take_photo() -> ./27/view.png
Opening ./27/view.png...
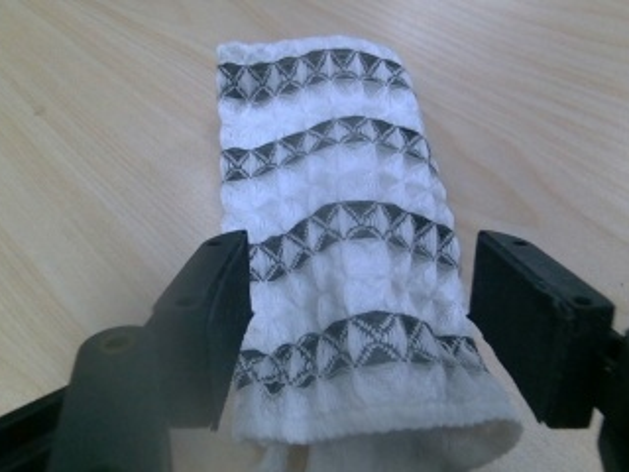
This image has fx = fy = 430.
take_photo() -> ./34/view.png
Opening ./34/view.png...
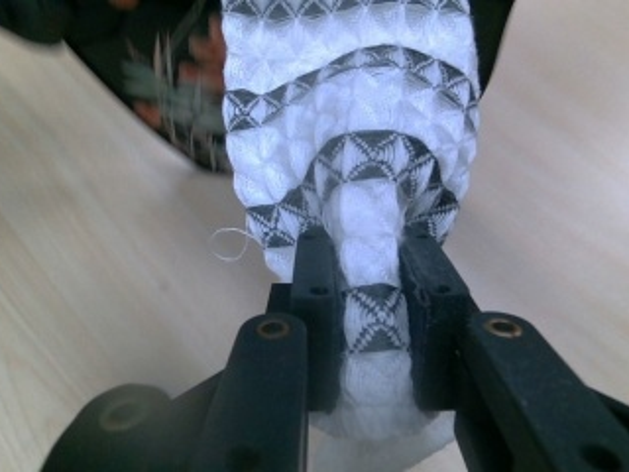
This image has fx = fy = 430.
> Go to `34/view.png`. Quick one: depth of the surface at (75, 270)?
237 millimetres
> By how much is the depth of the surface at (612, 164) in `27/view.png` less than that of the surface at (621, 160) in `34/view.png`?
113 millimetres
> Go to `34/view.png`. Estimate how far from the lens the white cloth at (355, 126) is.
92 millimetres
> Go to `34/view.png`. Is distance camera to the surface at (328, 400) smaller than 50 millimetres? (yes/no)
No
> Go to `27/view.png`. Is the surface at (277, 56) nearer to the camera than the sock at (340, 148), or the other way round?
The sock at (340, 148)
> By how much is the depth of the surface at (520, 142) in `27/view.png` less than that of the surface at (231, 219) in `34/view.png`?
82 millimetres
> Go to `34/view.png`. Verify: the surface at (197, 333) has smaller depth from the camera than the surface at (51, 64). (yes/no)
Yes
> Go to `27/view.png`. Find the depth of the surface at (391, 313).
99 millimetres
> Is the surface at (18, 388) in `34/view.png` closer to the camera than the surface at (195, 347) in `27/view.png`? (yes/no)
No
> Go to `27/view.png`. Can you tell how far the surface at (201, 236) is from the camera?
159 millimetres
